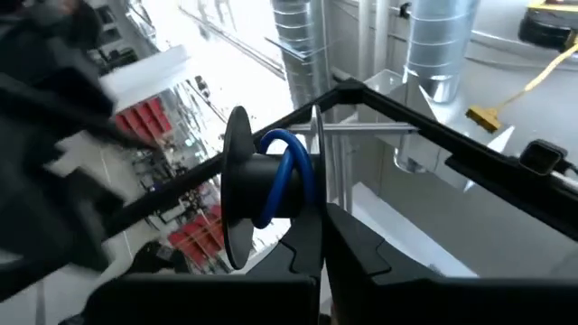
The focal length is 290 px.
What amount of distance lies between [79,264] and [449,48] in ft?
5.717

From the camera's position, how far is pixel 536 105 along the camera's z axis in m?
1.758

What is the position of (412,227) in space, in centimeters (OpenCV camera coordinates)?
(153.1, 78.3, 367.4)

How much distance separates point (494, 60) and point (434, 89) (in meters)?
0.507

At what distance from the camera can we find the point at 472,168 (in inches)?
21.99

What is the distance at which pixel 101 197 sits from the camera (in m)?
0.230

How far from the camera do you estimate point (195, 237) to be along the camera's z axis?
5.543 metres

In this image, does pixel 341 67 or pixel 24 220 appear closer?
pixel 24 220

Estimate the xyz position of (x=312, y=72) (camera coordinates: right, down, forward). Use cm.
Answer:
(22.4, -97.4, 308.5)

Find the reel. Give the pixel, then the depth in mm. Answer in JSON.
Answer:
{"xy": [237, 194], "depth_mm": 121}

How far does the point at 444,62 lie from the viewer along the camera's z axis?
5.061 feet

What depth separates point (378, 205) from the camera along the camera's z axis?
3954 mm

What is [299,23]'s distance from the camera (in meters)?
2.661

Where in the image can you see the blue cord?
(287, 171)

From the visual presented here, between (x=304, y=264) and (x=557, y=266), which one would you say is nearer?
(x=304, y=264)

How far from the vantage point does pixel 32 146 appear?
18.0cm

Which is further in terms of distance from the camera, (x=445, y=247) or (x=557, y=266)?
(x=445, y=247)

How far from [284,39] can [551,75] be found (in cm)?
208.2

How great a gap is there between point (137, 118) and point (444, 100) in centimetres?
505.8
